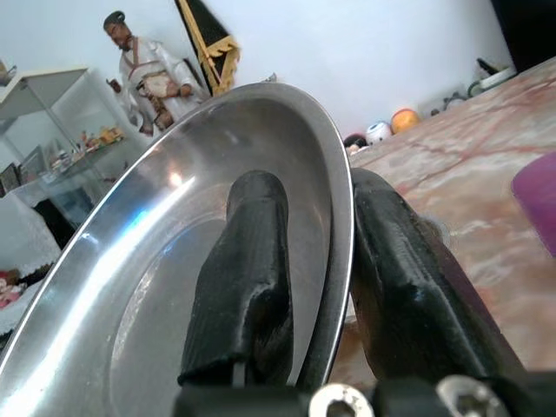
Using depth, how far is the spot at (x=482, y=140) from the spot at (x=133, y=291)?
535 mm
The spot at (x=524, y=147) is how far from the camera?
434 mm
What's the camera-distance offset of the spot at (x=112, y=327) beyond the spot at (x=337, y=276)?
125 mm
What is the distance between the camera and the spot at (x=314, y=349)?
65 mm
